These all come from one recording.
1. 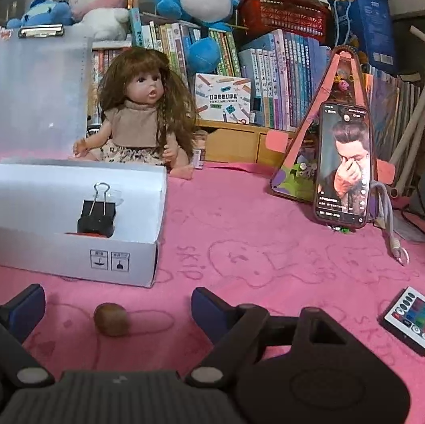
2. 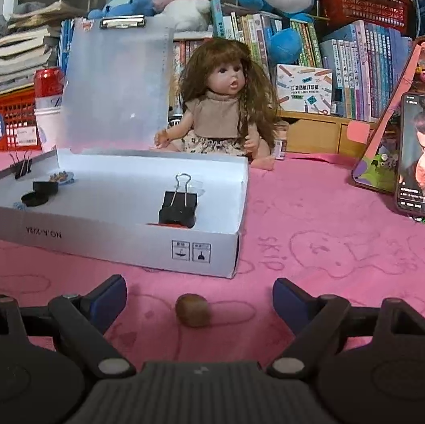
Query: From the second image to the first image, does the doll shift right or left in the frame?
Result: left
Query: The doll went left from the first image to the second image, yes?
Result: no
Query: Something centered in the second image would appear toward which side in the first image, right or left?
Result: left
